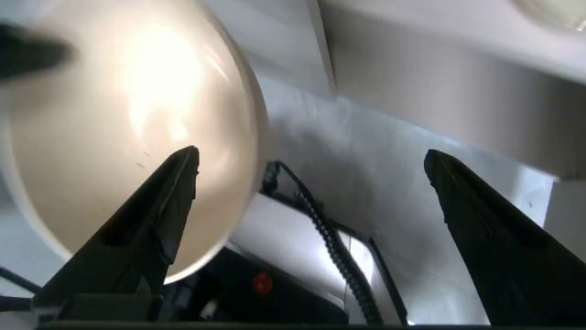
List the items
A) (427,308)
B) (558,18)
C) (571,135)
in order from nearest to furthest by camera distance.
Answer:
1. (558,18)
2. (571,135)
3. (427,308)

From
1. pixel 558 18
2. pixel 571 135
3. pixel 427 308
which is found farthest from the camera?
pixel 427 308

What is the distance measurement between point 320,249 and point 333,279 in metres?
0.04

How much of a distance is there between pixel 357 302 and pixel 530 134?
0.37 meters

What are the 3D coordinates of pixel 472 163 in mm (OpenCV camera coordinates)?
(360, 0, 596)

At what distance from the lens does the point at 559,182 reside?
1.548 ft

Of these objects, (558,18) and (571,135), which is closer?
(558,18)

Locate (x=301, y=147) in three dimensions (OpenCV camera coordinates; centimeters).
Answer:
(2.1, -3.7, 67.3)

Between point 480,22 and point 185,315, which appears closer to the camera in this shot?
point 480,22

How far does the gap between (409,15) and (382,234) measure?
1.575 feet

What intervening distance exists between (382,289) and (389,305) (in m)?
0.03

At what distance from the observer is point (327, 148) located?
66.0 centimetres

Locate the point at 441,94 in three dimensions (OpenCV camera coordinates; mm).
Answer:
(248, -114, 498)

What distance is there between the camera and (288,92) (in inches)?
26.88

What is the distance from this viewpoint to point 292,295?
0.43 metres

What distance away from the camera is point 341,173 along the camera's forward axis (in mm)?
653

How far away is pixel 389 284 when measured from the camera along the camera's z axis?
41.9 centimetres

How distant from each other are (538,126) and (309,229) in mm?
391

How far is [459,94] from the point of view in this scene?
0.49 metres

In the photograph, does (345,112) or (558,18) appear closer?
(558,18)

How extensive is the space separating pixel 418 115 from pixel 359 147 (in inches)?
6.27

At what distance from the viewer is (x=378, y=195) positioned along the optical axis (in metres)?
0.64

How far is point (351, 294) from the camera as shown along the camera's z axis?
0.41 metres
